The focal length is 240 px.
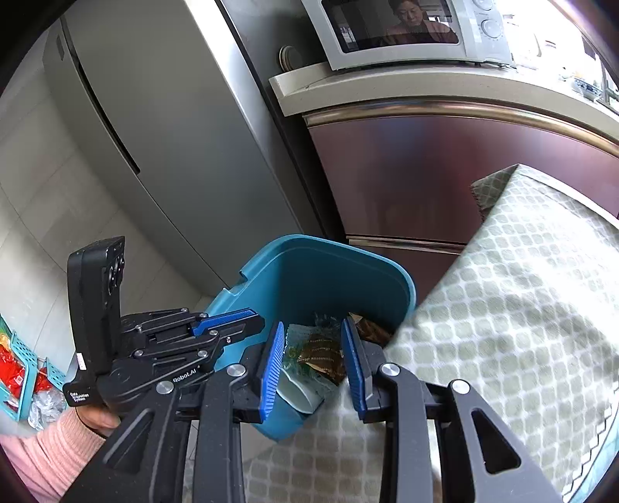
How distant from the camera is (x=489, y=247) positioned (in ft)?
0.415

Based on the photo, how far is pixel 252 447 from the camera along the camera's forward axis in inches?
29.57

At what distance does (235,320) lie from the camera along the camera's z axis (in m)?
0.191

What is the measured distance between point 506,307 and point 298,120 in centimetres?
48.2

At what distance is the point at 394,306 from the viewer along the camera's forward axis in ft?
0.754

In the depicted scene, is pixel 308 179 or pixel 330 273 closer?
pixel 330 273

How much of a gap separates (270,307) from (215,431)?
26.4 cm

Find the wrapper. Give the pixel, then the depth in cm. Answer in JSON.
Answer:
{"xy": [321, 348], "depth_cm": 29.5}

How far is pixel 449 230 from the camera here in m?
0.452

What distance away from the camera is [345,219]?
56.3 cm

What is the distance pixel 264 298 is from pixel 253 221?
295 millimetres

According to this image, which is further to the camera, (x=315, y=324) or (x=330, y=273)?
(x=315, y=324)

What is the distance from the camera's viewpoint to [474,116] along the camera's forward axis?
0.248 metres

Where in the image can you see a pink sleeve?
(47,449)

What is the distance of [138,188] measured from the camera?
62.6 centimetres

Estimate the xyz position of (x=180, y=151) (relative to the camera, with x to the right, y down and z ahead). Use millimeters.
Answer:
(-293, -259, 428)

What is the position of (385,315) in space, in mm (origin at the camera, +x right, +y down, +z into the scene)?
(86, 56, 260)

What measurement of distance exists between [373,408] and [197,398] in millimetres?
59

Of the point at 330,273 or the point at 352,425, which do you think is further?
the point at 330,273
